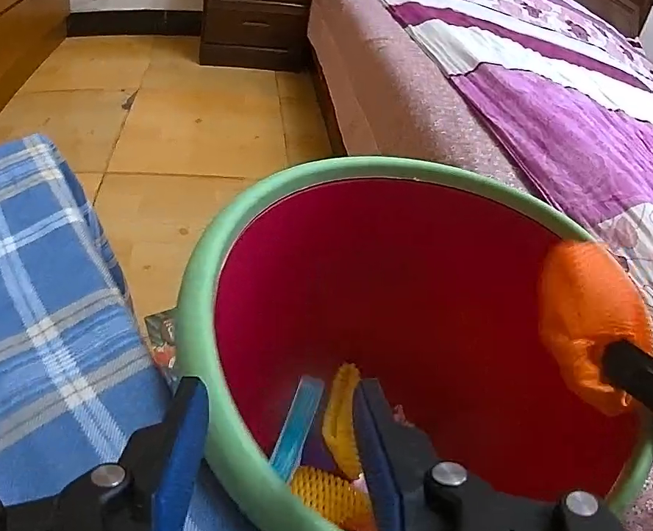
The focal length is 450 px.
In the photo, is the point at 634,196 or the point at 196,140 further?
the point at 196,140

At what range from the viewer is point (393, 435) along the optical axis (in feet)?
0.299

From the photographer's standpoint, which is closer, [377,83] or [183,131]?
[377,83]

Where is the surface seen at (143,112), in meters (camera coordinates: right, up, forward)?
(-0.576, 0.494, 1.307)

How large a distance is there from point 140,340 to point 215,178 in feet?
3.360

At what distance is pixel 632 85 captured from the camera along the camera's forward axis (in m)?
1.139

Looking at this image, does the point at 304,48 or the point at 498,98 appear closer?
the point at 498,98

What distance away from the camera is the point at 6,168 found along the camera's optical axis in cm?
24.2

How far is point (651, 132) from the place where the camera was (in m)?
0.844

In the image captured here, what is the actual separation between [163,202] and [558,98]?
0.899m

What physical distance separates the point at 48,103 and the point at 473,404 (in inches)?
61.43

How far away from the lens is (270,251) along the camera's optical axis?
0.247 meters

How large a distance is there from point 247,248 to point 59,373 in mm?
108

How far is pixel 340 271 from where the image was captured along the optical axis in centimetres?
31.2

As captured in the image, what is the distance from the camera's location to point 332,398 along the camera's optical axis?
359 mm

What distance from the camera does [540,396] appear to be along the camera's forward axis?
27.2 centimetres

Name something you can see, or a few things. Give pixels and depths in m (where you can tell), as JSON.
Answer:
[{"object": "teal box", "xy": [298, 431]}, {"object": "dark nightstand", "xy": [254, 1], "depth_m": 1.443}, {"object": "purple floral cover", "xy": [622, 140], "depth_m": 0.675}]

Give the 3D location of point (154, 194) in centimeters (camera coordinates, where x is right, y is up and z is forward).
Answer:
(-43.1, 18.1, 107.1)
